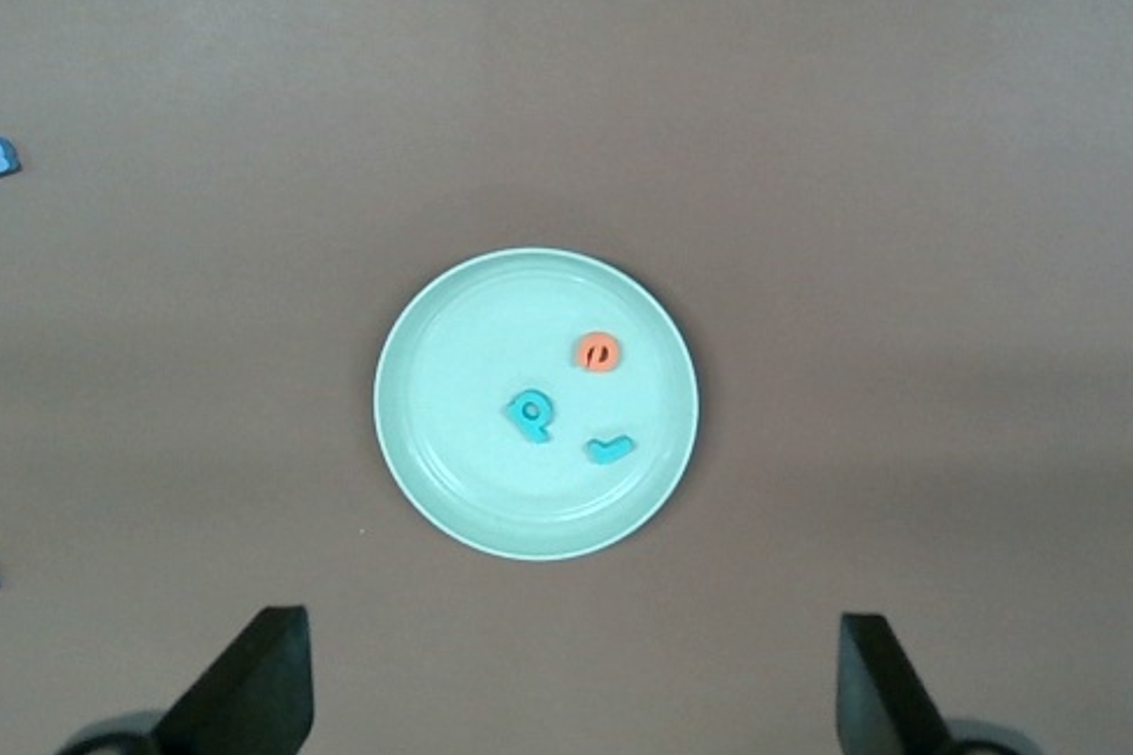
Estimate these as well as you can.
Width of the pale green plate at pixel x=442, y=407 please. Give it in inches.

7.9 in

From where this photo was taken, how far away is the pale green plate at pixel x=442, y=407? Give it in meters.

0.571 m

